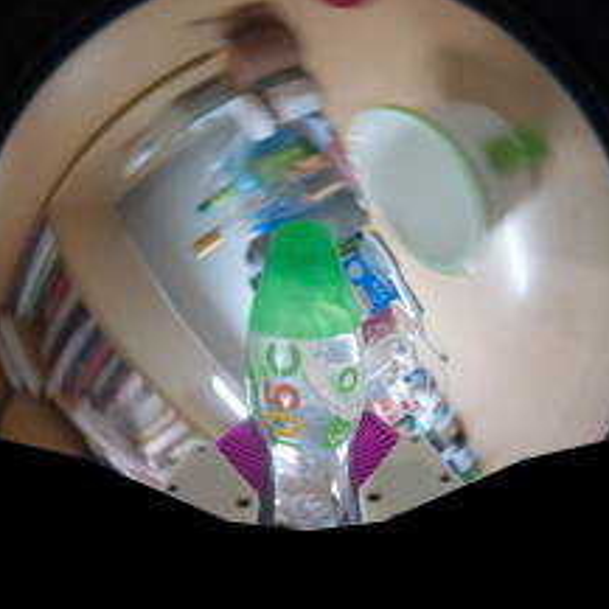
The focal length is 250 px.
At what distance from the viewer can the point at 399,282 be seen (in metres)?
0.414

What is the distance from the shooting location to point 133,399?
366mm

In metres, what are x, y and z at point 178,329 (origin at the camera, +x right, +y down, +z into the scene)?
(-0.292, 0.057, 0.513)

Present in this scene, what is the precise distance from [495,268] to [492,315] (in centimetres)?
6.7

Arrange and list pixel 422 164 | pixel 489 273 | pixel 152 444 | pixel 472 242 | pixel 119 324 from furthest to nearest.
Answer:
pixel 152 444, pixel 119 324, pixel 489 273, pixel 422 164, pixel 472 242

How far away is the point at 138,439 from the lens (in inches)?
15.18

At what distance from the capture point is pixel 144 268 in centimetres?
50.4

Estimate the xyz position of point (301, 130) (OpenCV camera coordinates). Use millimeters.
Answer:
(-5, -301, 345)

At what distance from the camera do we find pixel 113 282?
350 mm

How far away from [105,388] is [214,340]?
0.396m

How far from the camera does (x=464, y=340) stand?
30.5 cm

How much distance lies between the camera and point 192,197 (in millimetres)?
591

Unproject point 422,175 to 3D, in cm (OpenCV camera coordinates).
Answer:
(7.3, -8.0, 12.4)

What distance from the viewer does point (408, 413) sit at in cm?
62.6

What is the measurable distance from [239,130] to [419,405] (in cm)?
78.9

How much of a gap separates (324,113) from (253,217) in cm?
20.2

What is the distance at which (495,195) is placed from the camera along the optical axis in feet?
0.270

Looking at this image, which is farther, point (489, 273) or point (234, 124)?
point (234, 124)

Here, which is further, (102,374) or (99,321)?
(102,374)

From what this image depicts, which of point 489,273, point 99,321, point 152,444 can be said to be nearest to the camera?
point 489,273

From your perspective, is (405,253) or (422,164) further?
(405,253)

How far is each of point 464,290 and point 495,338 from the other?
7.2 centimetres

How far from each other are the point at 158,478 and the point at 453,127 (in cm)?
76.2
